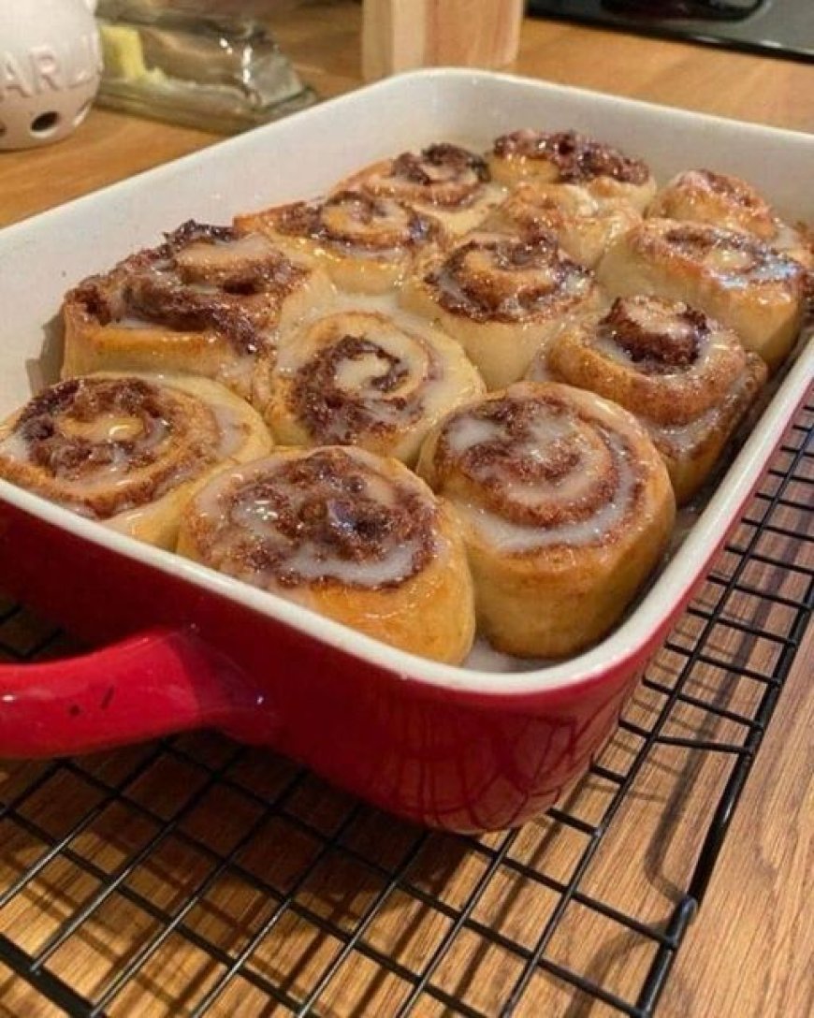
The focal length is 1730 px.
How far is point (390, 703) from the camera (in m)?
0.365
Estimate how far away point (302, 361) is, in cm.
52.0
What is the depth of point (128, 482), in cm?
45.2
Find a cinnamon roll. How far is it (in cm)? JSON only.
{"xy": [341, 544], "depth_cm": 41.5}
